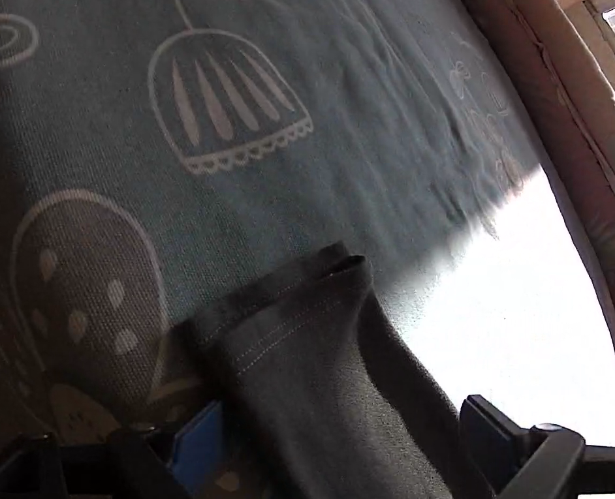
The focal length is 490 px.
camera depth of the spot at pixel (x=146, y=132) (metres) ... 0.184
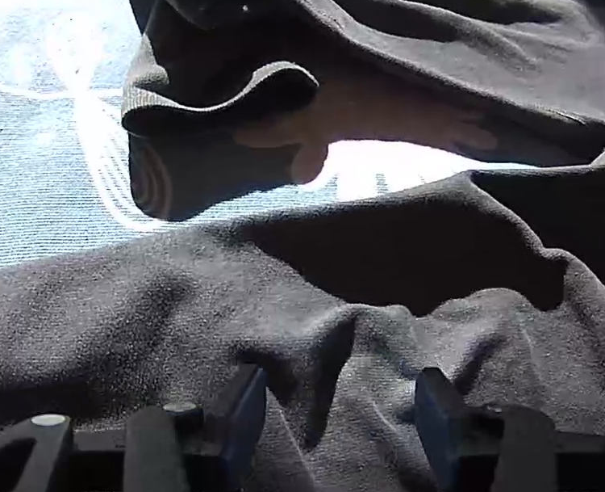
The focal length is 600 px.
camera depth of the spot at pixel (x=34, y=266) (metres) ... 0.218
